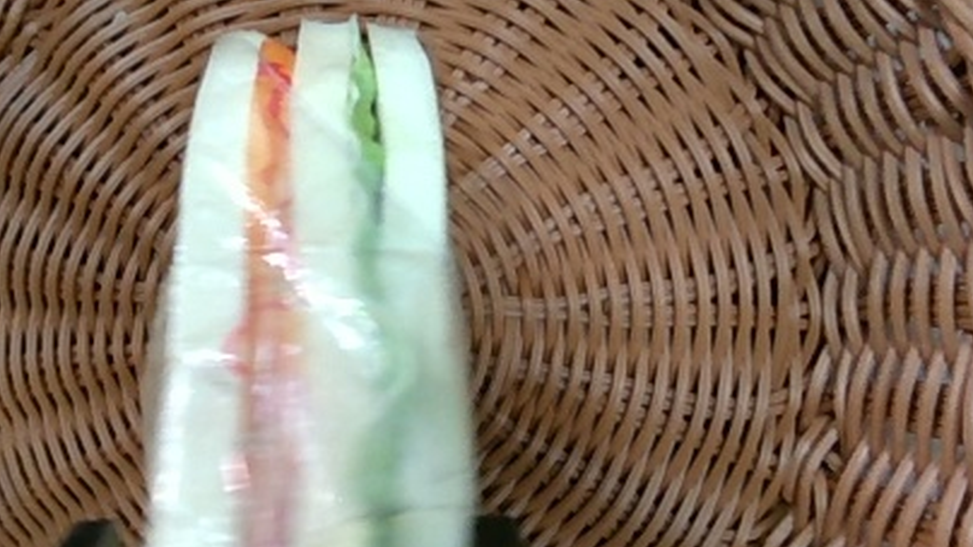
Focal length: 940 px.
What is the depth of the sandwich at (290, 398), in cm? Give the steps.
True span ≈ 5.2 cm
Edges: (156, 395), (469, 402)
Span in the image = √((469 - 156)² + (402 - 395)²) = 313 px
Depth = focal length × true span / span in the image = 940 × 5.2 / 313 = 15.6 cm
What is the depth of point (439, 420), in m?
0.153
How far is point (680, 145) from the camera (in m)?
0.216
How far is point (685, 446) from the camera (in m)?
0.218
